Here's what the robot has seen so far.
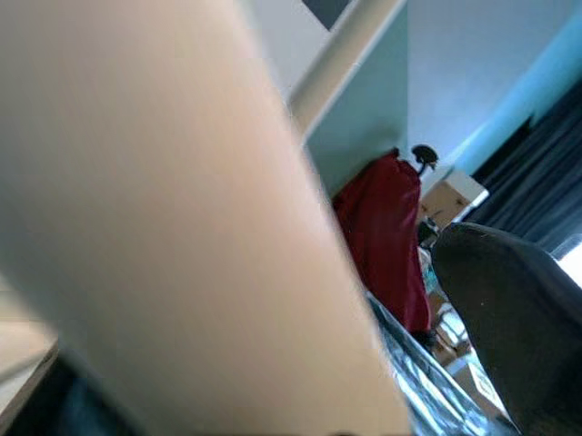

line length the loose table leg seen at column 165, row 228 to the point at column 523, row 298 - 2.8 inches
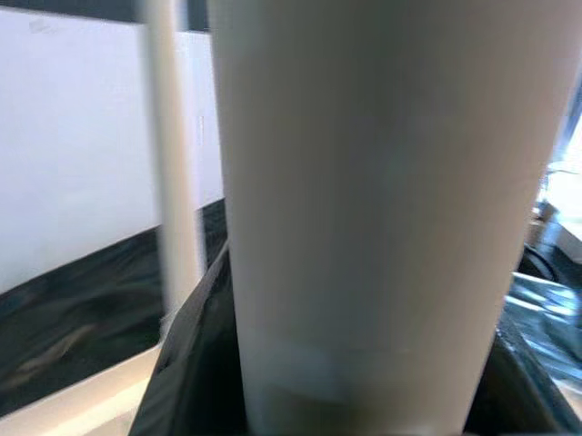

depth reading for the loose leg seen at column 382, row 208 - 2.0 inches
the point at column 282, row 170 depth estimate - 2.0 inches
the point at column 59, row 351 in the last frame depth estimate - 14.8 inches
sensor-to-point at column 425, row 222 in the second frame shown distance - 2.0 inches
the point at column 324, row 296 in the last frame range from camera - 2.3 inches
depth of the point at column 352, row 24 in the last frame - 1.6 inches
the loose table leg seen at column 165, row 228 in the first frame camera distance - 3.0 inches
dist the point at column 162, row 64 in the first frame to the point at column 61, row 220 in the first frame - 1.5 inches
